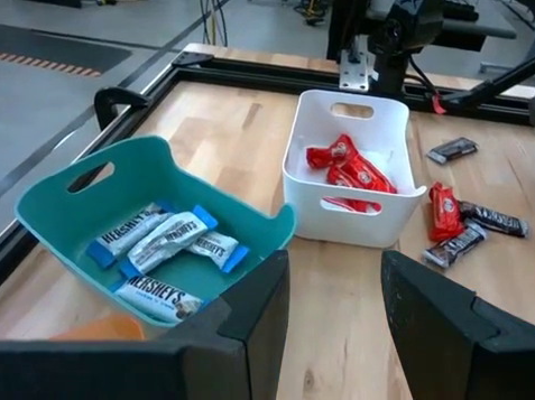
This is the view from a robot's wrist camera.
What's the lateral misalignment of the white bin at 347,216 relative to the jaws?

For the white bin at 347,216: 3.1 cm to the right.

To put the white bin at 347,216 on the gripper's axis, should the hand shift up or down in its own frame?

In gripper coordinates, the vertical direction toward the white bin at 347,216 is down.

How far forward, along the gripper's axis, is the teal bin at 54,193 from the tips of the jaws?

I'd say 19.6 cm.

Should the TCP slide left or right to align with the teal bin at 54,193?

Going by the photo, left.

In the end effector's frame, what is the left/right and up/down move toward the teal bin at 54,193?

In gripper coordinates, pointing the fingers straight at the teal bin at 54,193 calls for a shift of 22.5 cm to the left and 4.4 cm down.

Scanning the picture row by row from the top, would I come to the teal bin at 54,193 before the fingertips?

Yes.

